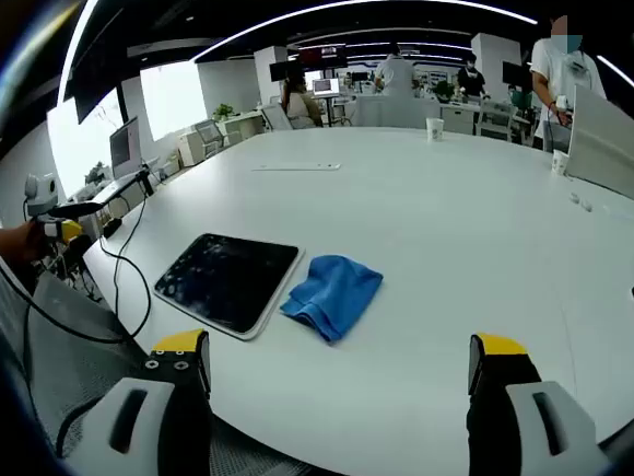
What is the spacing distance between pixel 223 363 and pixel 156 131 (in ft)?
16.996

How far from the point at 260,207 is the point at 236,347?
1.055ft

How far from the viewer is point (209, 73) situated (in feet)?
13.227

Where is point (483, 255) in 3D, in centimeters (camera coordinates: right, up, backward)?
(24.6, -2.8, -27.5)

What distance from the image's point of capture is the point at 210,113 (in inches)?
175.45

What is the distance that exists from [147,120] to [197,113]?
1.269m

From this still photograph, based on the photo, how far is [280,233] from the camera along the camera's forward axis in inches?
15.56

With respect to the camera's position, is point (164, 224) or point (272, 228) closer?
point (272, 228)

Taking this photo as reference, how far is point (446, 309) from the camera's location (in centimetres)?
22.4

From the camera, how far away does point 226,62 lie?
4.263 metres

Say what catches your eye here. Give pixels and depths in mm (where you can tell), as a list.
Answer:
- mirror [227, 281]
- cleaning cloth [332, 293]: 248 mm
- white desk [479, 219]: 344 mm

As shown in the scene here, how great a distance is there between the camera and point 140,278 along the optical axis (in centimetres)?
34.7

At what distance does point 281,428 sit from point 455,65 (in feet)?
20.446

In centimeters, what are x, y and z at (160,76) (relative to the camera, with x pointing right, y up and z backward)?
(-341.3, 339.3, -310.0)

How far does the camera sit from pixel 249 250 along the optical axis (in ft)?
1.187

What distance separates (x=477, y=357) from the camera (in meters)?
0.076

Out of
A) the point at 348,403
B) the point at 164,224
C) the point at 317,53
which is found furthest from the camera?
the point at 317,53

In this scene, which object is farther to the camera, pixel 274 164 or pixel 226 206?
pixel 274 164
